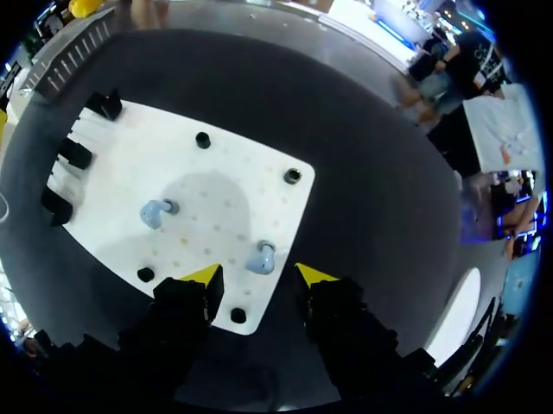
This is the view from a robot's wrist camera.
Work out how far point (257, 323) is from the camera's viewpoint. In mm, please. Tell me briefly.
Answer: 127 millimetres, roughly.
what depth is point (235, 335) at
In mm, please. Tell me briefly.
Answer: About 125 millimetres from the camera.
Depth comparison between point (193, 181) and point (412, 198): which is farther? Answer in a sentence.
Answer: Point (412, 198) is deeper.
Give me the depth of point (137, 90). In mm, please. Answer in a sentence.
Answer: I'd say 146 millimetres.
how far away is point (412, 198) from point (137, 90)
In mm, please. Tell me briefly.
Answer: 360 millimetres or so.
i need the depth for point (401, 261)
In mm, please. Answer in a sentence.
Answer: I'd estimate 160 millimetres.
